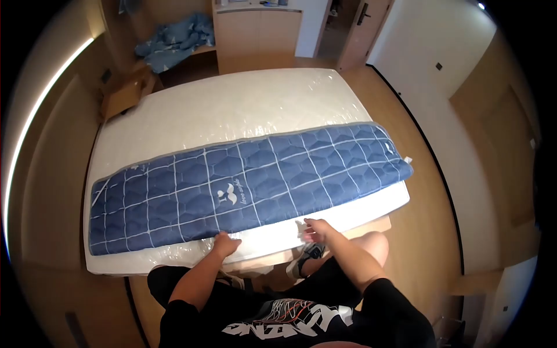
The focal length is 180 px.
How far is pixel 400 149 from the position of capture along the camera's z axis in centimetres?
151.4

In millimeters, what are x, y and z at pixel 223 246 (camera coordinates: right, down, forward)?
(-155, 190, 517)

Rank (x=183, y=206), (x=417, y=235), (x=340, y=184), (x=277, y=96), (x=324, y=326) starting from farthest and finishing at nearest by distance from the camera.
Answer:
1. (x=417, y=235)
2. (x=277, y=96)
3. (x=340, y=184)
4. (x=183, y=206)
5. (x=324, y=326)

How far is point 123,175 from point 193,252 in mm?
517

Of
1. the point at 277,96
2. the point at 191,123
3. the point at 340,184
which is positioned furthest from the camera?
the point at 277,96

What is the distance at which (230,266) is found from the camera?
2.754 feet

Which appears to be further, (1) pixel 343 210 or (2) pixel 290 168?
(1) pixel 343 210

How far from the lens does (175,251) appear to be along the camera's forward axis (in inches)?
24.16

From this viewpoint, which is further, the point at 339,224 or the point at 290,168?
the point at 339,224

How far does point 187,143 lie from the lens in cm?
80.6

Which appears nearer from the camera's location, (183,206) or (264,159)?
(183,206)

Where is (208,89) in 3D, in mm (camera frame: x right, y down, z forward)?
(-395, -585, 928)

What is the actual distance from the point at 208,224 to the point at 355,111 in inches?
40.76

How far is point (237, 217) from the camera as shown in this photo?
26.06 inches

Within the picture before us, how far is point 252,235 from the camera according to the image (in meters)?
0.681

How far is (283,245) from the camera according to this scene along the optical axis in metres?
0.705

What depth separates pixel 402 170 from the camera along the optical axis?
797 millimetres

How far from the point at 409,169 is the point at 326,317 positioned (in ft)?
3.200

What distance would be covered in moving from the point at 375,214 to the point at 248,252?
0.679 m

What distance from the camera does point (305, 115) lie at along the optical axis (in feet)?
3.027

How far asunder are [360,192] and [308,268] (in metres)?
0.422

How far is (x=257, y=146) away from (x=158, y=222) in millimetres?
543

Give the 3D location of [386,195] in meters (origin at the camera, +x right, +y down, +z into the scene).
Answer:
(0.612, 0.055, 0.829)
